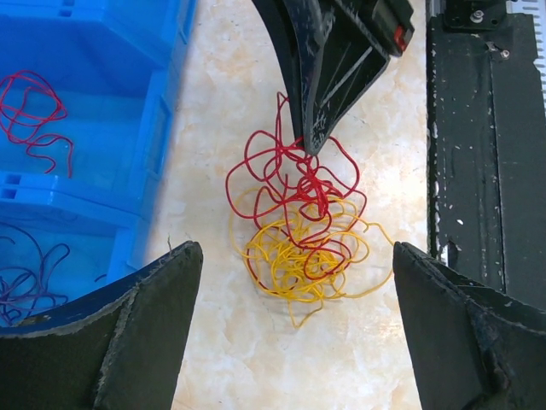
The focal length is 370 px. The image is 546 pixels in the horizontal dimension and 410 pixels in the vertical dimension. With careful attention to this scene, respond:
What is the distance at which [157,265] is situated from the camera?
0.117 metres

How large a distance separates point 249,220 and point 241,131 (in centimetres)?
9.6

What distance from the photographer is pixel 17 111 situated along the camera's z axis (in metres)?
0.410

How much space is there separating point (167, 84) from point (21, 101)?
0.184 meters

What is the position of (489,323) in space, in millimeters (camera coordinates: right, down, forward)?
(44, 24, 72)

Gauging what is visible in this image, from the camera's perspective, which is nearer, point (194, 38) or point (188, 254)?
point (188, 254)

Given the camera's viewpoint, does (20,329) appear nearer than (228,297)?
Yes

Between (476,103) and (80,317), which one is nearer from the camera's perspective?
(80,317)

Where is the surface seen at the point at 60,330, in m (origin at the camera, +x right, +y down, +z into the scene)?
(-0.038, 0.022, 0.067)

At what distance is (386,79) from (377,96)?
0.023 m

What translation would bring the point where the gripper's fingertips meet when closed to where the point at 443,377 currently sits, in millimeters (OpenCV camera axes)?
(36, 27, -54)

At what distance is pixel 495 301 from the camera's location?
0.279 ft

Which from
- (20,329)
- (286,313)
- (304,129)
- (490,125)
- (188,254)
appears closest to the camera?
(20,329)

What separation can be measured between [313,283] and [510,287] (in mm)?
180

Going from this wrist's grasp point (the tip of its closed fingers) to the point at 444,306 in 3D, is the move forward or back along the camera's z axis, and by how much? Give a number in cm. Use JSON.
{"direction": "back", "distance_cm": 5.5}

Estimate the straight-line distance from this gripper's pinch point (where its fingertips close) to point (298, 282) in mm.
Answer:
199

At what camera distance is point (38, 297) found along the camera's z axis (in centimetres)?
35.3

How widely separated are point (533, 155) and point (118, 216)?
0.394 metres

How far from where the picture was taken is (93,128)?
400 mm

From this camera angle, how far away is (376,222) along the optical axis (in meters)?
0.353

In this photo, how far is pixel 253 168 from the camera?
377 millimetres

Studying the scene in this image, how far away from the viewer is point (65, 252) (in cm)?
36.3

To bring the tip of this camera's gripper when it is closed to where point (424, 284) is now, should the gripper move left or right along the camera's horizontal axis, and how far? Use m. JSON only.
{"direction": "right", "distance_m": 0.036}

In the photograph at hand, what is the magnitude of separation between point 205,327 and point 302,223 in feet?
0.430

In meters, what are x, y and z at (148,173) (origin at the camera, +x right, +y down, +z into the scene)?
(-0.108, -0.027, 0.330)

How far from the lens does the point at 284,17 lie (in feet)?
0.647

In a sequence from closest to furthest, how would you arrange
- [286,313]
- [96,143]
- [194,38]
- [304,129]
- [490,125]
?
[304,129] < [286,313] < [490,125] < [96,143] < [194,38]
